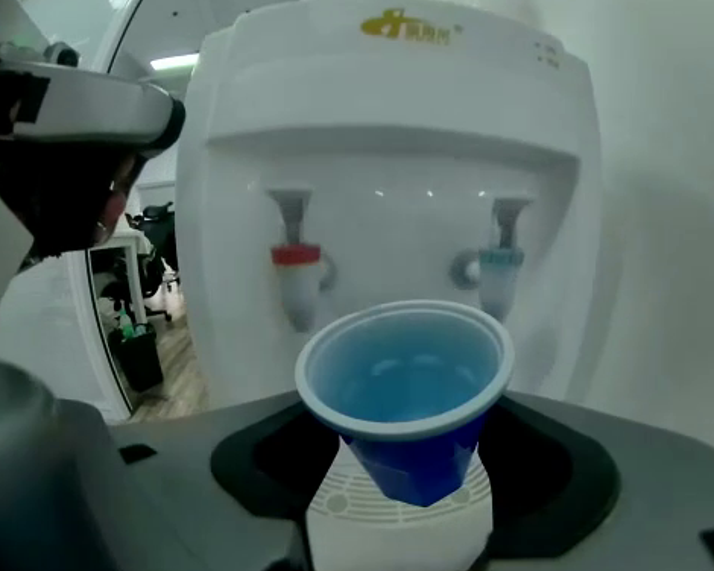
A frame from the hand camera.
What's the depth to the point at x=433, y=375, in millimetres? Approximately 95 mm.
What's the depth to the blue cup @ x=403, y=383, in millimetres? Approximately 101 mm.
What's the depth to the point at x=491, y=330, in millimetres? Approximately 74 mm.
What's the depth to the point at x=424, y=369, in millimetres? Approximately 96 mm.
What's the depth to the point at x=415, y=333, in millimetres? Approximately 95 mm.
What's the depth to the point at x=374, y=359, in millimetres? Approximately 99 mm.
